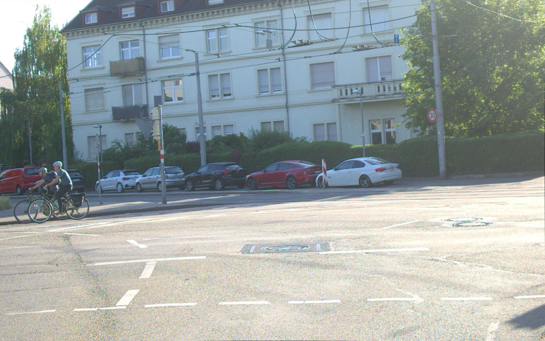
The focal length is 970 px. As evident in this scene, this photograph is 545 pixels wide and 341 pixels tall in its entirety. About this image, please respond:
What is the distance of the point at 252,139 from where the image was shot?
199 ft

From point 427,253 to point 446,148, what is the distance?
3283cm

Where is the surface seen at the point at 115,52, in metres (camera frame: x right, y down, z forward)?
(-12.78, -9.32, 79.93)

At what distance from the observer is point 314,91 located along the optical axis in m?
70.9

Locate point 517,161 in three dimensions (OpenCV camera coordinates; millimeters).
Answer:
(10988, -247, 43373)

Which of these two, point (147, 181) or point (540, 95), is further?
point (147, 181)

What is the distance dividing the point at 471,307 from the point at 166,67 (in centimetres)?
6993

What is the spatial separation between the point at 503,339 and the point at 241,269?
4.94m

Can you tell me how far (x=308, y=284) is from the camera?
1069 cm

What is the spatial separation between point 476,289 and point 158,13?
70.2 m

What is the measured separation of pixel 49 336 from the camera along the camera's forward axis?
8231 millimetres

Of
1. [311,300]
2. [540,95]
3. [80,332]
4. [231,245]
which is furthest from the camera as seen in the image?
[540,95]

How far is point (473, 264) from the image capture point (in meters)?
11.9

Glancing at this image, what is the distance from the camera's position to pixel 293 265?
1224cm

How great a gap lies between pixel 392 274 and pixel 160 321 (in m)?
3.43

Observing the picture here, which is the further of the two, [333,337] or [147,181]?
[147,181]

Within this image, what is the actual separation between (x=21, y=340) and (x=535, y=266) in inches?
246

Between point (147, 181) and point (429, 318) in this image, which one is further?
point (147, 181)

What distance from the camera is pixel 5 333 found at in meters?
8.47

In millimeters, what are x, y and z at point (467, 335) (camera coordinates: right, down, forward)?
(1584, 1346, 7820)

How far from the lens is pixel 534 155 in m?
43.3

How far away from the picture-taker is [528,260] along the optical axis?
1214 centimetres

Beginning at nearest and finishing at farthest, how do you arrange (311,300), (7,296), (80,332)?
(80,332) → (311,300) → (7,296)
